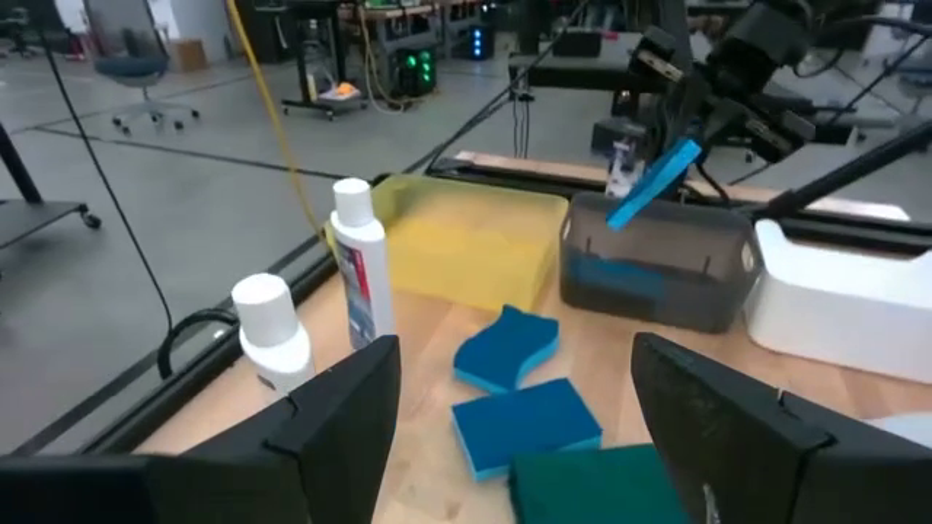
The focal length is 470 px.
(1) Do we move right or left to line up with the dark grey tray @ (657, 277)? Answer in a sentence.
Solution: The side of the gripper that the dark grey tray @ (657, 277) is on is the right.
(2) How far ahead, along the approach direction, is the dark grey tray @ (657, 277) from the gripper fingers? Answer in a sentence.
Solution: The forward offset of the dark grey tray @ (657, 277) from the gripper's fingertips along the gripper's axis is 33.9 cm.
